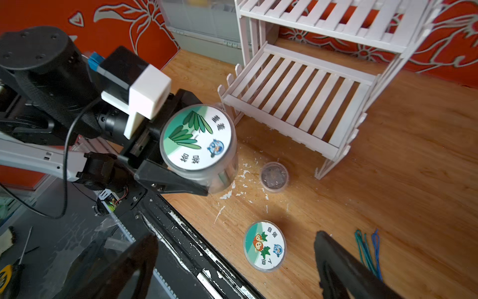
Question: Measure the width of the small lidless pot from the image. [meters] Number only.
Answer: 0.068

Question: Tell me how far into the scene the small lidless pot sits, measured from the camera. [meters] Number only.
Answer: 0.398

